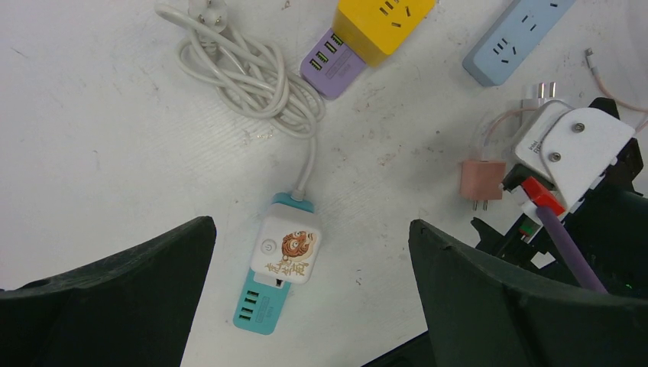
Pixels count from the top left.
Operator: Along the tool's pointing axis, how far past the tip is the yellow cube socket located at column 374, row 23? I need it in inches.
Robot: The yellow cube socket located at column 374, row 23 is 7.3 inches ahead.
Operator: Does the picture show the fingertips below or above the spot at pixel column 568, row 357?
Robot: In the picture, the fingertips are above the spot at pixel column 568, row 357.
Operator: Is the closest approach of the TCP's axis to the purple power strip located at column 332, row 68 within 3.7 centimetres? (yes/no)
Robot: No
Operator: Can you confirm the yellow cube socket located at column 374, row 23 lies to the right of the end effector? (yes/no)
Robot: Yes
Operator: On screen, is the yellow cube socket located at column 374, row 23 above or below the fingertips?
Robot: The yellow cube socket located at column 374, row 23 appears above the fingertips in the photo.
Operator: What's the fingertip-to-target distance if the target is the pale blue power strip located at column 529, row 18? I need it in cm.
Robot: 33.6 centimetres.
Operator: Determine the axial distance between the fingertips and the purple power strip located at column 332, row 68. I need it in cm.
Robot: 21.5 centimetres from the fingertips.
